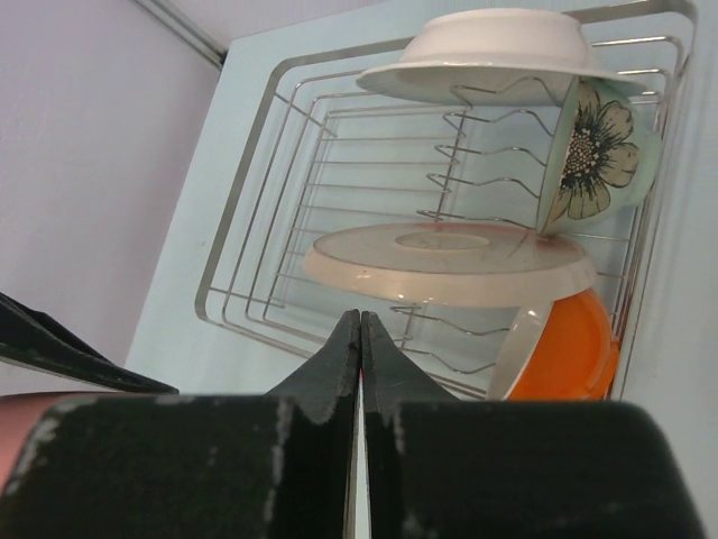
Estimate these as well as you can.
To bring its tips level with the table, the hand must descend 27.2cm.
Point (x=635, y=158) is 10.4cm above the table.
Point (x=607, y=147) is 12.3cm above the table.
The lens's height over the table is 39.6cm.
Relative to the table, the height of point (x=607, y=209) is 9.1cm.
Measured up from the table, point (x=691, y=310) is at 0.0cm.
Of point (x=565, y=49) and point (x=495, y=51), point (x=565, y=49) is lower.
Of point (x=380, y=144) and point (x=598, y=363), point (x=380, y=144) is lower.
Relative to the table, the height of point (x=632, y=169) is 10.1cm.
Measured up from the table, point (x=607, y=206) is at 9.3cm.
